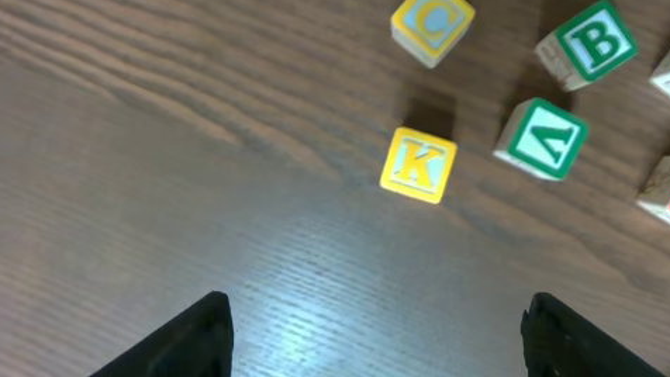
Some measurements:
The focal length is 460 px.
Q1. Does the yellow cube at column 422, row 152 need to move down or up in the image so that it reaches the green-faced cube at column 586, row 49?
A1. Up.

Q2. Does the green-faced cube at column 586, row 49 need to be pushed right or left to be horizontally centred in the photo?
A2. Left.

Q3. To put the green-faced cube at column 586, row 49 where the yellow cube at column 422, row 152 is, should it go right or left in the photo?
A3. Left.

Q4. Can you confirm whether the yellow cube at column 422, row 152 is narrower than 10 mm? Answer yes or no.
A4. No.

